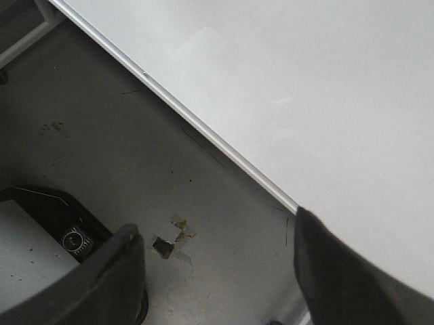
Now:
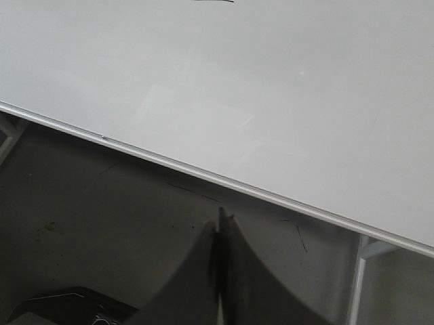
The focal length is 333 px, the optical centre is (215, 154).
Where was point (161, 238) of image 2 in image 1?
[156, 179]
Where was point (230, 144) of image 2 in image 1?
[271, 135]
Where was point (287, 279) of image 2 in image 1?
[257, 262]
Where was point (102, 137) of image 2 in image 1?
[144, 72]
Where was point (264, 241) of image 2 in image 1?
[251, 220]
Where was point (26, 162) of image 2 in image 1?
[54, 54]
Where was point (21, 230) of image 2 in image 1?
[28, 118]
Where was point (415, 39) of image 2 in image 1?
out of view
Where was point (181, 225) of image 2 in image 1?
[180, 174]
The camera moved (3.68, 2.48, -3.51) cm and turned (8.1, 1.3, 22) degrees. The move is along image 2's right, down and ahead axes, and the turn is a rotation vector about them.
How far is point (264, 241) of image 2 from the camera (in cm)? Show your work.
In image 1: (251, 220)
Lens distortion: small
Without the rotation = (251, 220) rotated by (-8.1, -1.3, -22) degrees = (277, 251)
Shift in x = 277 - 264 = 13 px
Pixels from centre = 277 - 215 = 62 px
Depth = (focal length * move right - pixels from centre * move ahead) / shift = (333 * 3.68 - 62 * (-3.51)) / 13 = (1225.44 - (-217.62)) / 13 = 1443.06 / 13 = 111.0 cm
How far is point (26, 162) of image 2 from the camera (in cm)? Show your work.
In image 1: (54, 54)
Lens distortion: small
Without the rotation = (54, 54) rotated by (-8.1, -1.3, -22) degrees = (31, 169)
Shift in y = 169 - 162 = 7 px, too small to triangulate
Depth ≈ 123.2 cm
